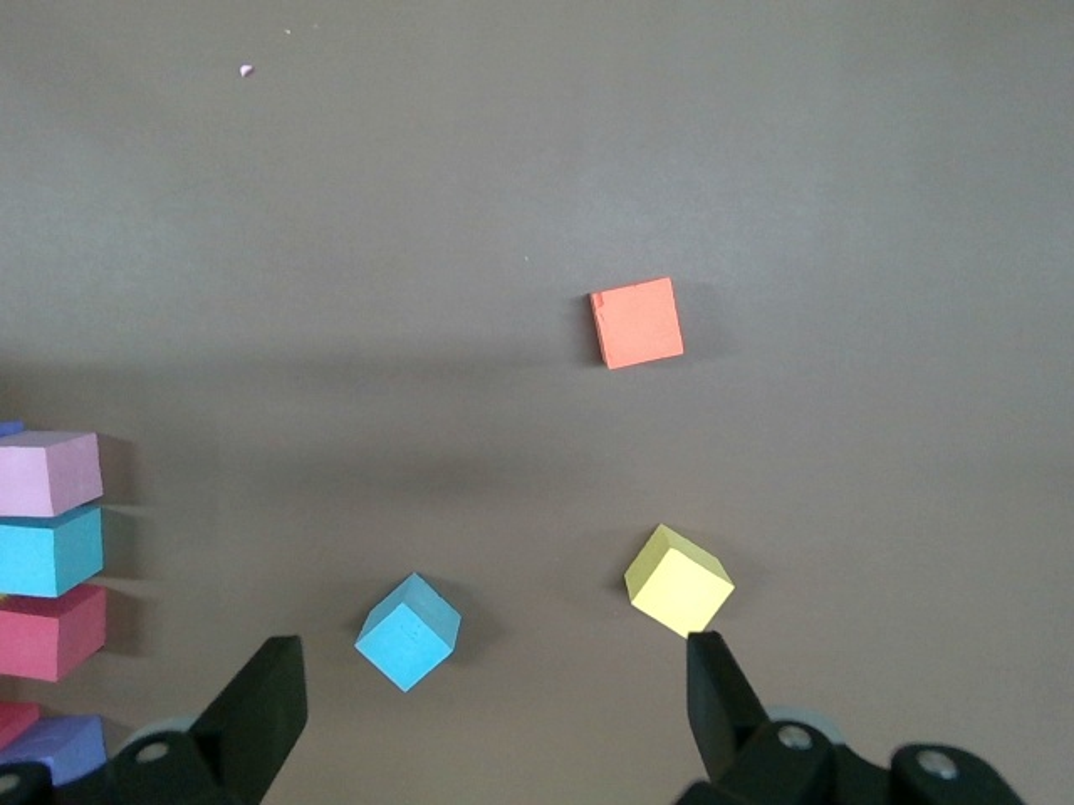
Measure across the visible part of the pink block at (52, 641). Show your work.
Actual size ≈ 6.7 cm
Endpoints: (52, 599), (52, 680)
Size in pixels = 680 - 599 = 81 px
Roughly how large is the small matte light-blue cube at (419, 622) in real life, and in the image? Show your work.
Actual size ≈ 7.8 cm
Endpoints: (377, 666), (443, 599)
Size in pixels = sqrt((443 - 377)^2 + (666 - 599)^2) = 94 px
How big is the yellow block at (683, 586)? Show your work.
Actual size ≈ 7.8 cm
Endpoints: (636, 557), (718, 608)
Size in pixels = sqrt((718 - 636)^2 + (608 - 557)^2) = 97 px
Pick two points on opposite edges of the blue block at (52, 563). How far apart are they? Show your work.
Actual size ≈ 6.5 cm
Endpoints: (52, 519), (52, 596)
Size in pixels = 596 - 519 = 77 px
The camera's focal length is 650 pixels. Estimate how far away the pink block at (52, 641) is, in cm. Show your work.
Distance = focal length * actual size / size in pixels = 650 * 6.7 / 81 = 53.8 cm
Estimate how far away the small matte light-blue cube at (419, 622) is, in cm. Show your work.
Distance = focal length * actual size / size in pixels = 650 * 7.8 / 94 = 53.9 cm
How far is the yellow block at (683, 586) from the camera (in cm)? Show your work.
Distance = focal length * actual size / size in pixels = 650 * 7.8 / 97 = 52.3 cm
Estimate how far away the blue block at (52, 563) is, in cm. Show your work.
Distance = focal length * actual size / size in pixels = 650 * 6.5 / 77 = 54.9 cm
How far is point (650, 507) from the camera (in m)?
0.580
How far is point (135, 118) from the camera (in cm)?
53.3
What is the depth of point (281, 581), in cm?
59.8
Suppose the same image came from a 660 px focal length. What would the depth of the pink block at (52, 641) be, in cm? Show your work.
Distance = focal length * actual size / size in pixels = 660 * 6.7 / 81 = 54.6 cm
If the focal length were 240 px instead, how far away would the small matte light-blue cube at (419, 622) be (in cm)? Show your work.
Distance = focal length * actual size / size in pixels = 240 * 7.8 / 94 = 19.9 cm
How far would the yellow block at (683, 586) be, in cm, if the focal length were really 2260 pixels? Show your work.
Distance = focal length * actual size / size in pixels = 2260 * 7.8 / 97 = 181.7 cm
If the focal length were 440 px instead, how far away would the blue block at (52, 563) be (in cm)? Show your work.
Distance = focal length * actual size / size in pixels = 440 * 6.5 / 77 = 37.1 cm
